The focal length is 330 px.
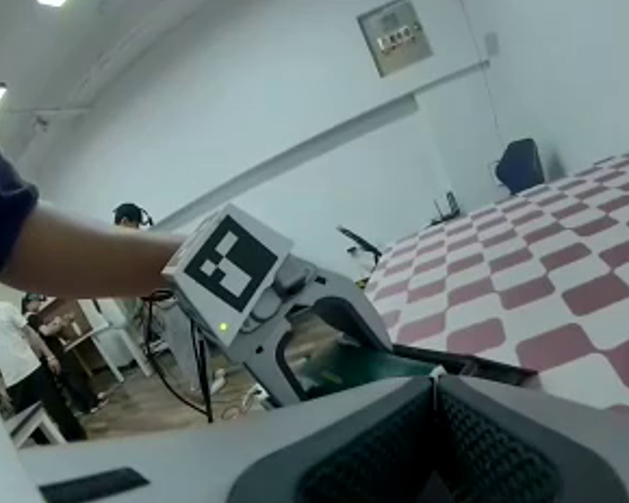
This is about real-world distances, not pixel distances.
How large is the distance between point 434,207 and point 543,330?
253.8 cm

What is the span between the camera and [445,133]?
2.433m

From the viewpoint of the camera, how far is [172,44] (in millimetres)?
3039

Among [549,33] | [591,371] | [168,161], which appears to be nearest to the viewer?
[591,371]

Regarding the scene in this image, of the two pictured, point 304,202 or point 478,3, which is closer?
point 478,3

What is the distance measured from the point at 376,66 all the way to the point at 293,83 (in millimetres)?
743

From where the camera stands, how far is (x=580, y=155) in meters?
1.289

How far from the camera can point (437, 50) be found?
2216 mm

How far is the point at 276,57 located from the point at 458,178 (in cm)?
193.6

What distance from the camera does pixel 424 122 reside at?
8.097ft

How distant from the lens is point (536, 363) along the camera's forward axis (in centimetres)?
29.5

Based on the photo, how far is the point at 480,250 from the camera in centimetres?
66.0

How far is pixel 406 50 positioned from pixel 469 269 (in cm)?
241.8

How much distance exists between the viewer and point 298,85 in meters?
2.737

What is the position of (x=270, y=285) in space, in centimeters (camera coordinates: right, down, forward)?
(-3.5, 2.6, 27.3)

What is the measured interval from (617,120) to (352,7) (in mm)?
2346

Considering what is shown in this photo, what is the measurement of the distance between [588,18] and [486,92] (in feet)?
5.253

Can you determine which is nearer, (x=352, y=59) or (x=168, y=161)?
(x=352, y=59)

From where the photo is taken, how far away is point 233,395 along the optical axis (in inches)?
97.48

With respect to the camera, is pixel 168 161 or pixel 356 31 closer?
pixel 356 31

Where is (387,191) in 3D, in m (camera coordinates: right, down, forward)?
(0.619, -0.524, 2.813)

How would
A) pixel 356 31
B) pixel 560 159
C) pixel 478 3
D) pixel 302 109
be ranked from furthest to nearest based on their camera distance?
pixel 302 109
pixel 356 31
pixel 478 3
pixel 560 159

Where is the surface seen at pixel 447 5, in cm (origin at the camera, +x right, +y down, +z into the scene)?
(92.3, -198.7, 204.9)
